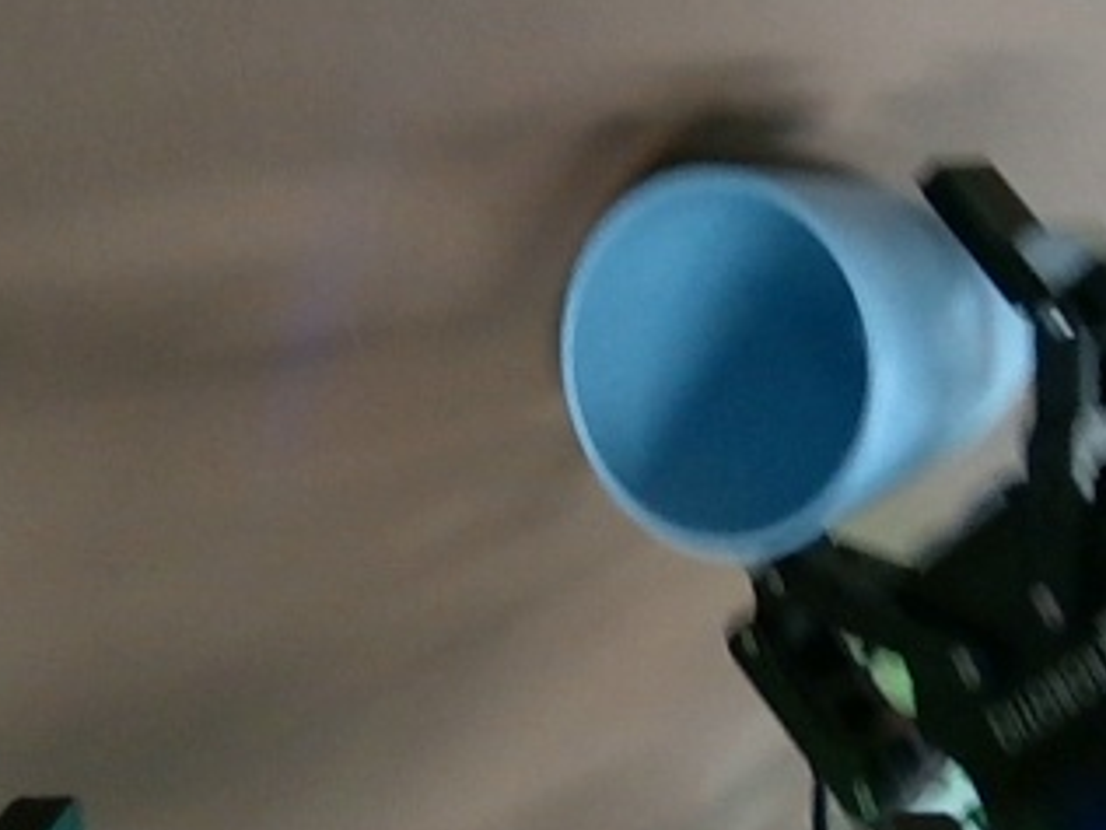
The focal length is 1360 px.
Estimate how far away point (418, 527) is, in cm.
34.3
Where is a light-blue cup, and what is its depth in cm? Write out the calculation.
Location: (782, 337)
Opposite edges: (586, 449), (943, 228)
Apparent span = √((943 - 586)² + (449 - 228)²) = 420 px
Actual span ≈ 9.5 cm
Distance = focal length × actual span / apparent span = 1360 × 9.5 / 420 = 30.8 cm
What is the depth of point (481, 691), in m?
0.437
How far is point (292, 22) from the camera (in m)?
0.215
